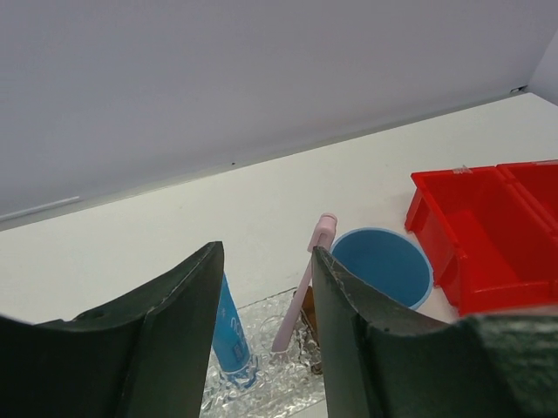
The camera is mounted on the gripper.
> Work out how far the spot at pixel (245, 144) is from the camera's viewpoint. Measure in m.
Close to 0.616 m.
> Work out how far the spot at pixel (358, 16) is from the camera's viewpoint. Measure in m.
Close to 0.526 m.
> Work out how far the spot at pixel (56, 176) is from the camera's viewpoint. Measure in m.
Close to 0.524 m.
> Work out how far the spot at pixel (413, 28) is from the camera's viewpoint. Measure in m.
Close to 0.577 m.
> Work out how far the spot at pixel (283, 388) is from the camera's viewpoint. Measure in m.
Close to 0.341 m.
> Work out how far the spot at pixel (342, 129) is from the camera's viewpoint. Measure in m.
Close to 0.678 m.
